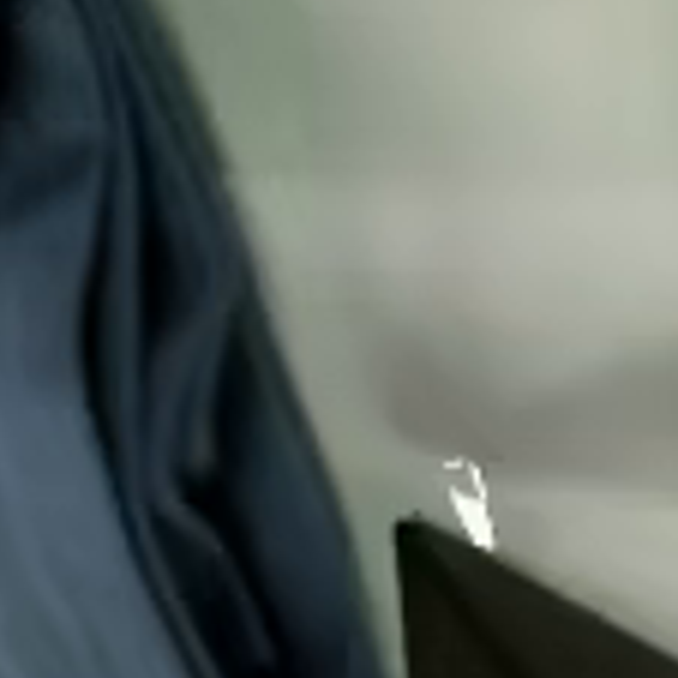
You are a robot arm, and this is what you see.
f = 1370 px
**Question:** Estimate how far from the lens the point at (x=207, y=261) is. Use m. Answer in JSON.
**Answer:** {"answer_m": 0.189}

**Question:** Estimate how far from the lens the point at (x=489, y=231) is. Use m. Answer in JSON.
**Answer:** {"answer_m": 0.170}

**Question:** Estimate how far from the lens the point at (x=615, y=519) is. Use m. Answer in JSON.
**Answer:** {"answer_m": 0.182}

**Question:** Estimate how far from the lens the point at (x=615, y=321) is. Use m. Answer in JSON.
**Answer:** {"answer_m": 0.167}

